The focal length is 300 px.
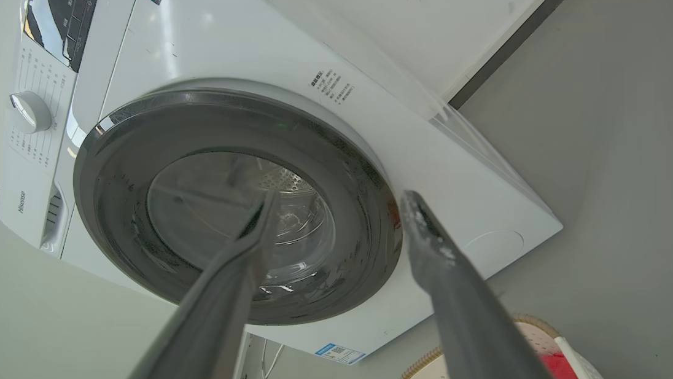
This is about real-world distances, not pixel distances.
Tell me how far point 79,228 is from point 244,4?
0.476 metres

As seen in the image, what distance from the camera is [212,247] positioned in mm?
590

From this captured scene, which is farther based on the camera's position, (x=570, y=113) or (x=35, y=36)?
(x=570, y=113)

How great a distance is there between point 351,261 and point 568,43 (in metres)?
0.775

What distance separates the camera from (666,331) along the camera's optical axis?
1.222 feet

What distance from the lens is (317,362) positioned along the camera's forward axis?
39.84 inches

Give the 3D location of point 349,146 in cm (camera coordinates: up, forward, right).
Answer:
(5.1, 36.0, 1.5)

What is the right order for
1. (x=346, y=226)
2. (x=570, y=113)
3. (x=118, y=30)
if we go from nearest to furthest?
1. (x=118, y=30)
2. (x=346, y=226)
3. (x=570, y=113)

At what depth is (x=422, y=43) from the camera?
3.016 feet

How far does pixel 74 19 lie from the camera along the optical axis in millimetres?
329

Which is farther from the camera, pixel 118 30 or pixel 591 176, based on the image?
pixel 591 176

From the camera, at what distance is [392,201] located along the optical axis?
40.7cm

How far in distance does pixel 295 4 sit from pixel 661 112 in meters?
0.629

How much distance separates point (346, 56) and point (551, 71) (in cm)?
65.9

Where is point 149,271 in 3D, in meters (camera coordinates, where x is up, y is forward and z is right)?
(-0.147, 0.543, -0.338)

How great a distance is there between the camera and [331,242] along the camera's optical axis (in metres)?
0.525

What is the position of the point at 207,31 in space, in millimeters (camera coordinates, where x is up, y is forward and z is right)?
(177, 332, -145)

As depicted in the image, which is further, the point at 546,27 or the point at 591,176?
the point at 546,27

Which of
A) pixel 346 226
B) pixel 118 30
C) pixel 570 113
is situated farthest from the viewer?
pixel 570 113

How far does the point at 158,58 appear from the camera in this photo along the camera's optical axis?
1.145 feet

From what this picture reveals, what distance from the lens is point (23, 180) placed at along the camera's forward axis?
46.2cm

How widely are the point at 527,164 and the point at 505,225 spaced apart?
0.822 ft

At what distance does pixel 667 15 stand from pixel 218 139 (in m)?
0.854
